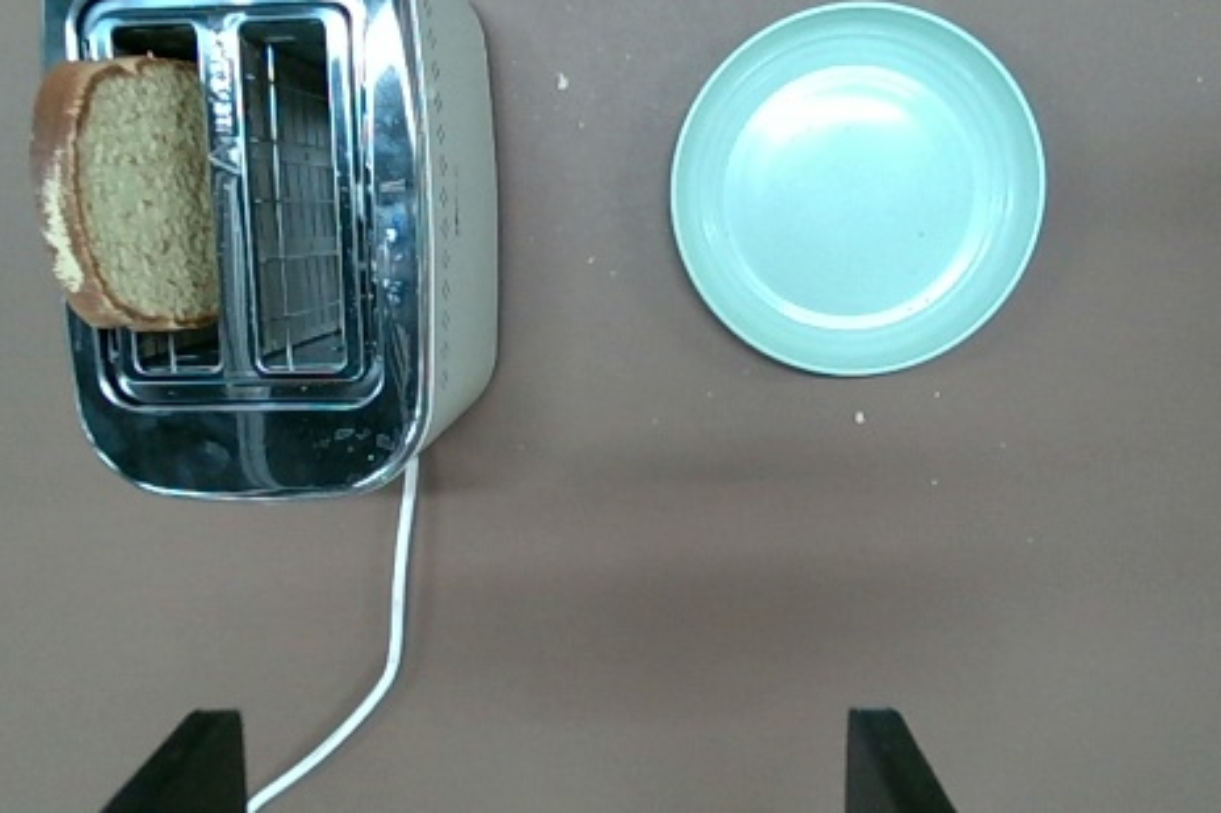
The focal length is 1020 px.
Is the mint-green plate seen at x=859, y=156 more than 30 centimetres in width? No.
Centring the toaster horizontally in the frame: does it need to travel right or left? Right.
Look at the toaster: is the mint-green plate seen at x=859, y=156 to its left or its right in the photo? Right.
